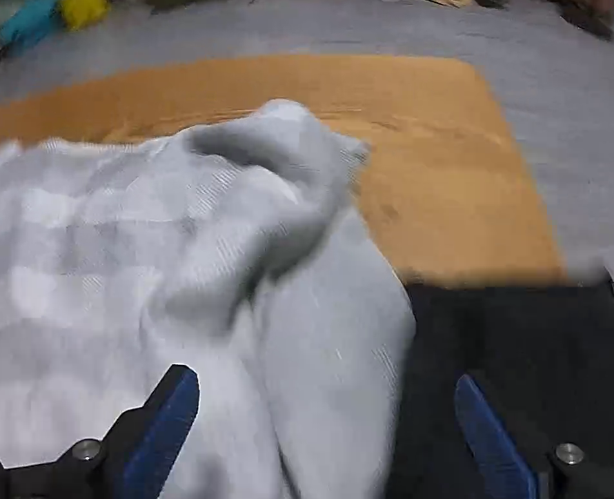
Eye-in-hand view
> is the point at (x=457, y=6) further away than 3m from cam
no
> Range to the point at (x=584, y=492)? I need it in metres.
0.05m
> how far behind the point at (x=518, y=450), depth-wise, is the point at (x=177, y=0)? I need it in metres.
1.76m
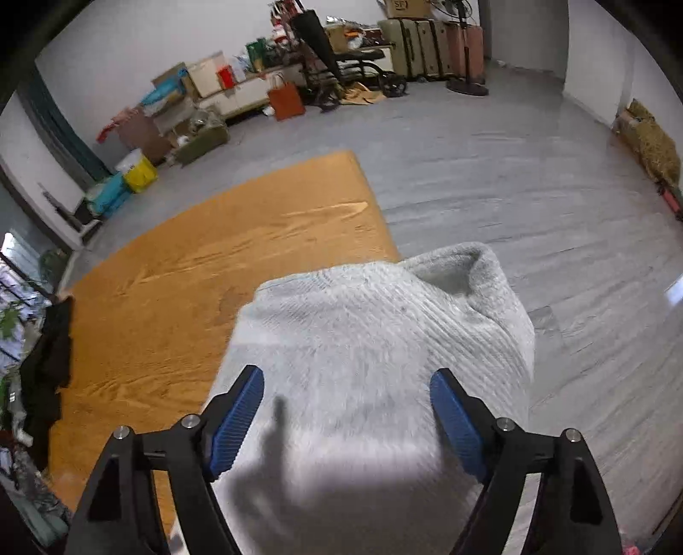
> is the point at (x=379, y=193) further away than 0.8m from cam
yes
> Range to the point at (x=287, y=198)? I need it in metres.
0.50m
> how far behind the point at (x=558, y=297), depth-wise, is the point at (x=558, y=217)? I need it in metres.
0.16m
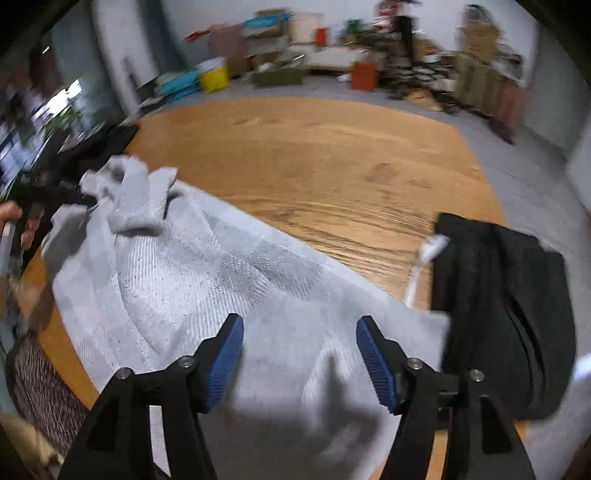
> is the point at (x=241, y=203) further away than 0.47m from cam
no
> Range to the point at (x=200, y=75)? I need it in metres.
1.71m
